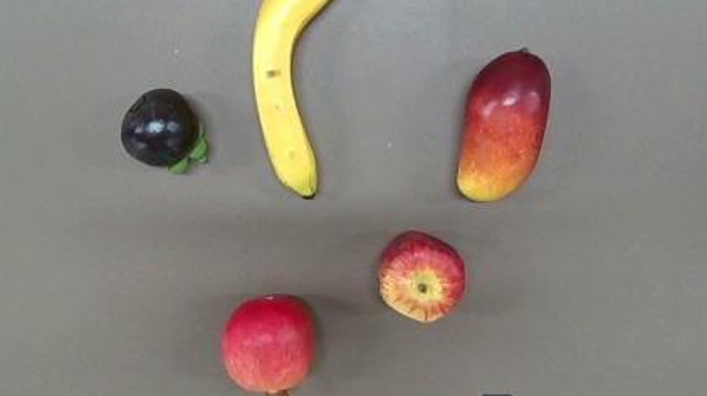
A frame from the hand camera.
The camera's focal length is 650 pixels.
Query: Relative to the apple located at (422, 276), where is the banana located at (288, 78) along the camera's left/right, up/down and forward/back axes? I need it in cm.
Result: Left by 10.5 centimetres, then up by 15.6 centimetres, then forward by 0.5 centimetres.
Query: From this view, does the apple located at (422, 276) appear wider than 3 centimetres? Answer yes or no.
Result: Yes.
